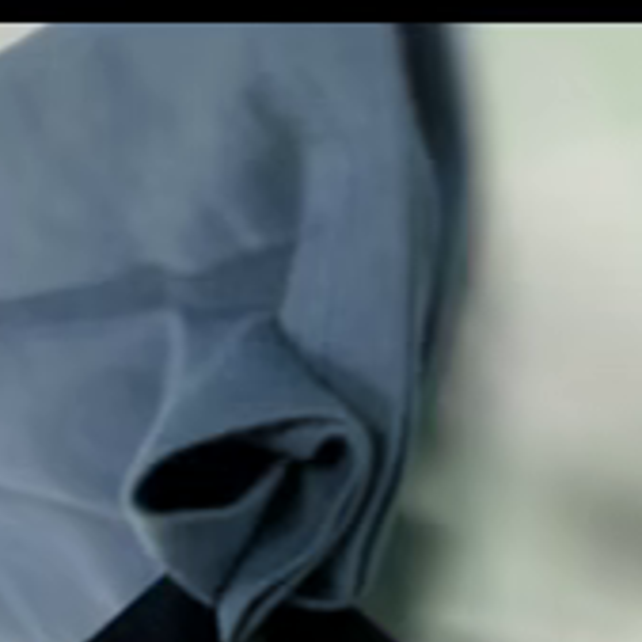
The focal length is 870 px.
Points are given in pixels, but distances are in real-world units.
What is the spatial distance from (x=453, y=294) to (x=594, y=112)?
3.6 cm

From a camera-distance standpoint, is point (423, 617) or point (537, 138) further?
point (423, 617)

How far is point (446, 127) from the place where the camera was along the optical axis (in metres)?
0.13

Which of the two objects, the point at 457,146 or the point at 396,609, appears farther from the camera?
the point at 396,609

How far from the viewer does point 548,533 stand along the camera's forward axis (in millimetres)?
155

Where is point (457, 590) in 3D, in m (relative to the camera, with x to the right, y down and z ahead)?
(0.027, 0.054, 0.173)

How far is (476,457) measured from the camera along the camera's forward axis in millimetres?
157

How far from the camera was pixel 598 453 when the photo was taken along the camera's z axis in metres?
0.14

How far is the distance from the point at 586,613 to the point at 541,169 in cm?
8.1

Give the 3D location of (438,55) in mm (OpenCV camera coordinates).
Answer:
(17, -38, 130)

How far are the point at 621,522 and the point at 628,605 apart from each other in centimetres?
1.7

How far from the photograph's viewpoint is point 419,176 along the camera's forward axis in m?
0.14

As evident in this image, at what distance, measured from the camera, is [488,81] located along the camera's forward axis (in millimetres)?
128

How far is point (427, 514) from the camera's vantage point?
6.67 inches

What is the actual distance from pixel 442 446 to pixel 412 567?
0.03 meters

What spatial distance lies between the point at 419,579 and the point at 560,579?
0.102 ft

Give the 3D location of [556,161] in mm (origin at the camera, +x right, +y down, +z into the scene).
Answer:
(32, -22, 127)

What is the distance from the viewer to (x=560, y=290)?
0.442 ft

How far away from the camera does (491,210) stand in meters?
0.14

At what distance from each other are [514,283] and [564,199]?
0.61 inches
